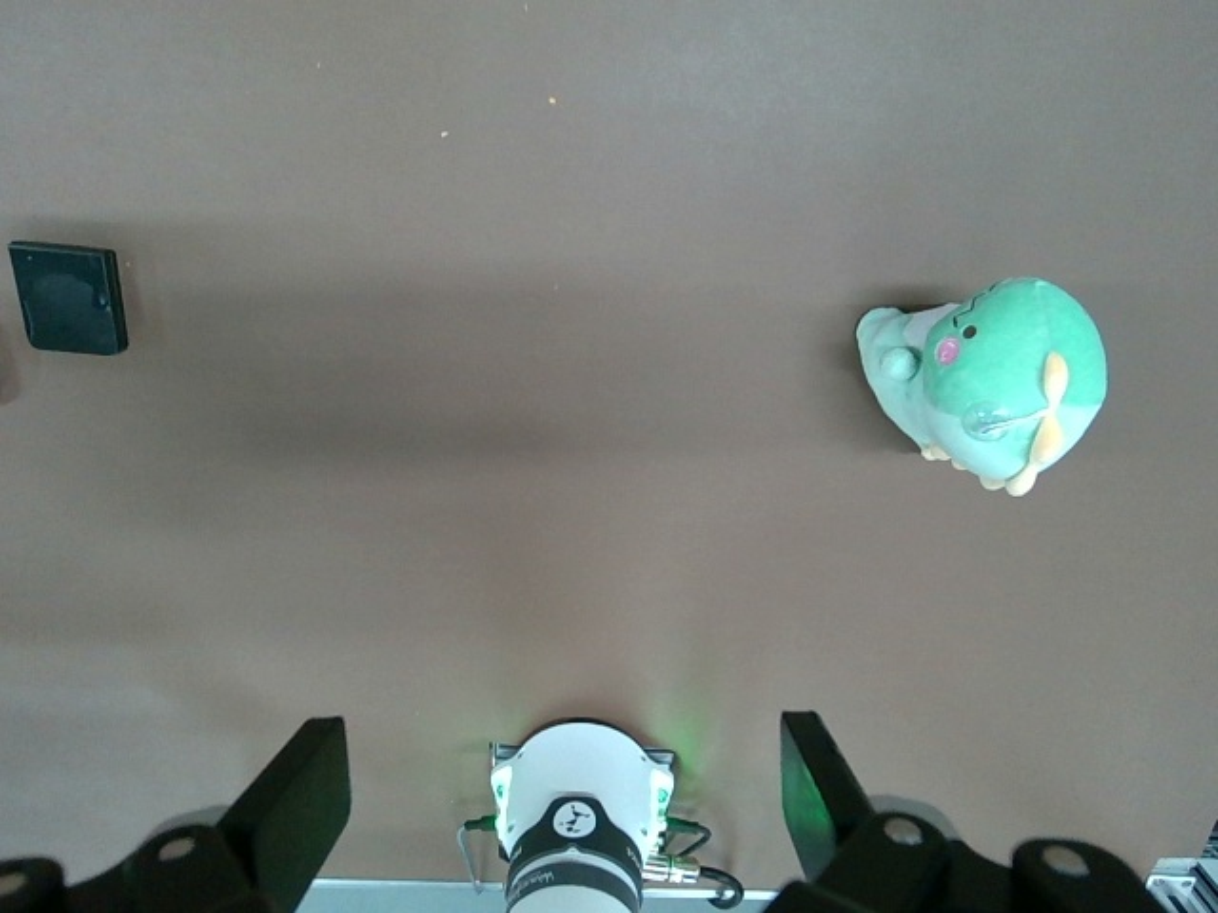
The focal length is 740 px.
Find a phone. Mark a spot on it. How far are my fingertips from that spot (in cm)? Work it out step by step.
Where the fingertips would meet: at (564, 727), depth ~ 16.4 cm
Phone: at (69, 299), depth ~ 57.3 cm
Forward = object depth - fingertip depth = 57.3 - 16.4 = 40.9 cm
Right of the fingertips ~ -41.7 cm
Down from the fingertips ~ -18.6 cm
Straight-line distance = sqrt(forward**2 + right**2 + down**2) = sqrt(40.9**2 + (-41.7)**2 + (-18.6)**2) = 61.3 cm
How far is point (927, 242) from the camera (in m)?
0.564
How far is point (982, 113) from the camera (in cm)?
52.9
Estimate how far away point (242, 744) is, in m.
0.765
